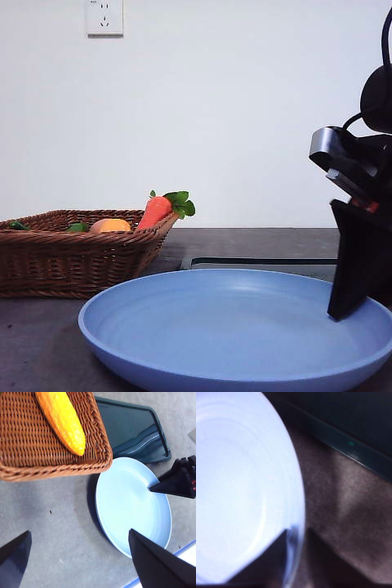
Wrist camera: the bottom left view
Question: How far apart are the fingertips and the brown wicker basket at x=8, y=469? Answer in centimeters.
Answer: 12.9 cm

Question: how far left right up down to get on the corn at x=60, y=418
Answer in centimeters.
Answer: 3.2 cm left, 7.4 cm up

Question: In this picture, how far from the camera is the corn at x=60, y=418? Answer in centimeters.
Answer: 29.3 cm

